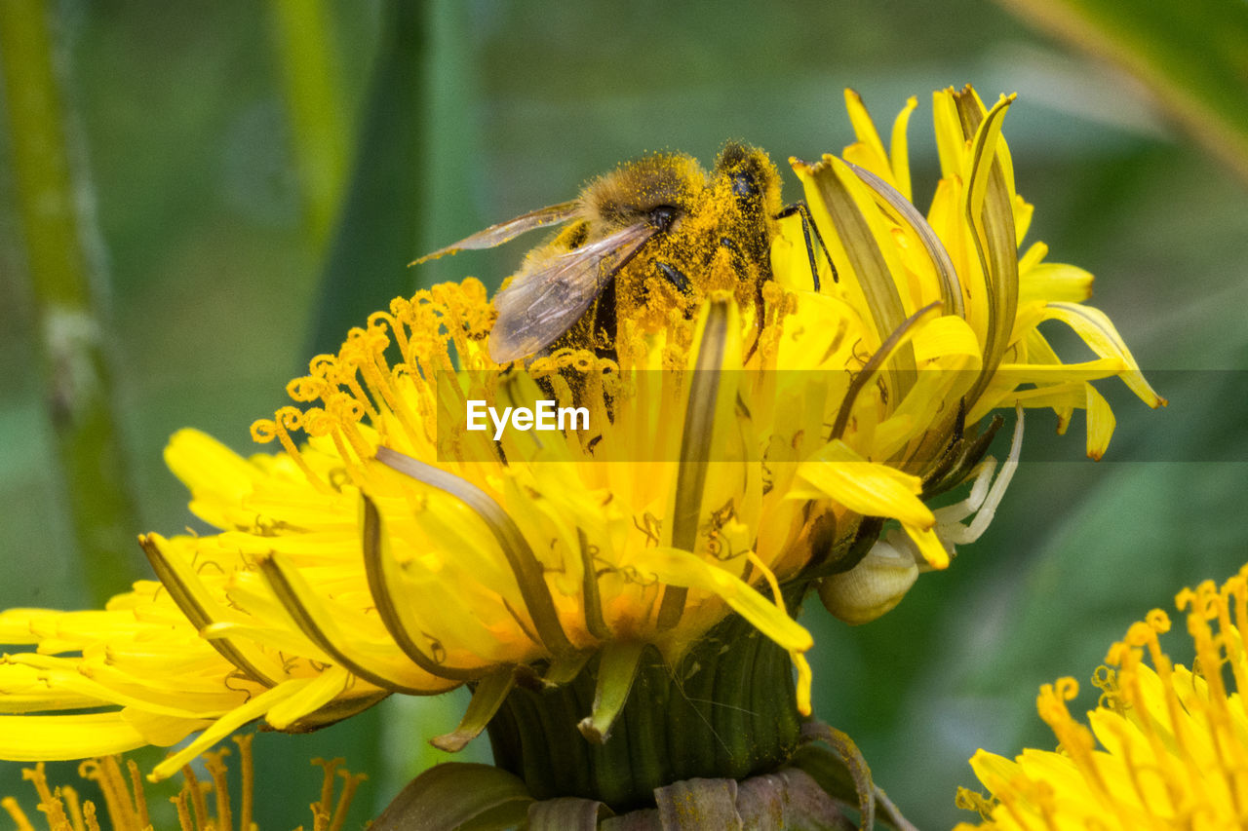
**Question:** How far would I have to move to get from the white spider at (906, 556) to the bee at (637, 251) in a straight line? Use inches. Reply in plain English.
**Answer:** It's about 0.6 in.

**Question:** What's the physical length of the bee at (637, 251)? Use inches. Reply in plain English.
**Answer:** Best guess, 0.5 in.

